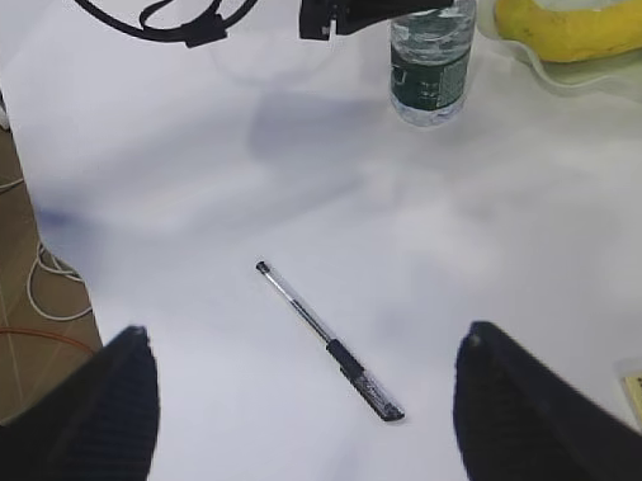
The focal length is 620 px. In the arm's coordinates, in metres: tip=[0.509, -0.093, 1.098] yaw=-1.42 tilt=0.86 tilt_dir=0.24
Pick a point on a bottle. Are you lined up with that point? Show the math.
Bottle: pixel (430, 51)
Going straight down, the gripper lands at: (345, 448)
Gap right in the image ≈ 0.074 m
Gap up in the image ≈ 0.260 m
Image right, in the arm's axes = (cos(yaw), sin(yaw)) = (cos(-1.42), sin(-1.42)) = (0.150, -0.989)
Image up, in the arm's axes = (-sin(yaw), cos(yaw)) = (0.989, 0.150)
Move = gap right · image right + gap up · image up = 0.074 · (0.150, -0.989) + 0.260 · (0.989, 0.150) = (0.268, -0.034) m
Goal = tip + move = (0.509, -0.093) + (0.268, -0.034) = (0.777, -0.127) m
Length of the move = √(0.268² + (-0.034)²) = 0.270 m
Lined up (within 0.02 m)? 0.270 ≥ 0.02, so no
